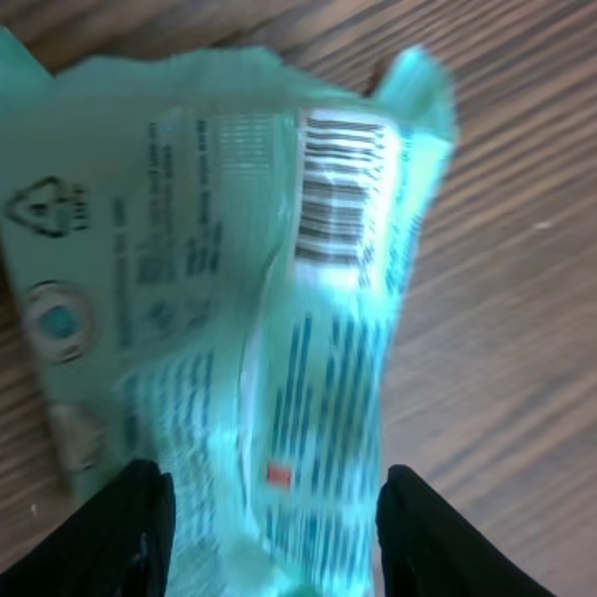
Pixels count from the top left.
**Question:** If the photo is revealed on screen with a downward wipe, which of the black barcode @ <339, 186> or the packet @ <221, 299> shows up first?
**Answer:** the black barcode

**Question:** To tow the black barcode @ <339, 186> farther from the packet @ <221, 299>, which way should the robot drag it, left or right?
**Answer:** right

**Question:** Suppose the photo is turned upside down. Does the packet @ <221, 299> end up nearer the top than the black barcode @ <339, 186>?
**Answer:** yes

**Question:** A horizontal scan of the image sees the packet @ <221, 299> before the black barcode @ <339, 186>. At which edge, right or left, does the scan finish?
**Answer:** right

